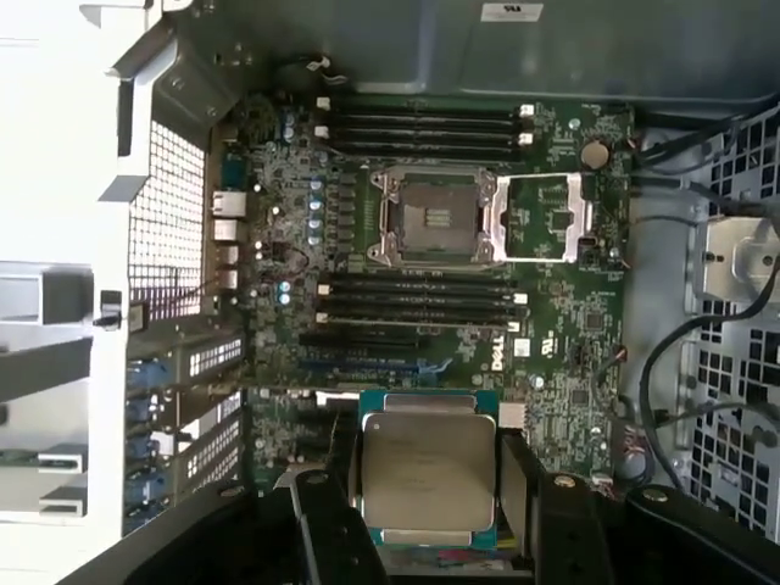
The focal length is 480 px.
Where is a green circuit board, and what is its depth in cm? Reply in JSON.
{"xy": [385, 285], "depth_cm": 36.3}
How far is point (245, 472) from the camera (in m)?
0.374
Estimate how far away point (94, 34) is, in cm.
38.7
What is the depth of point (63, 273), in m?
0.378
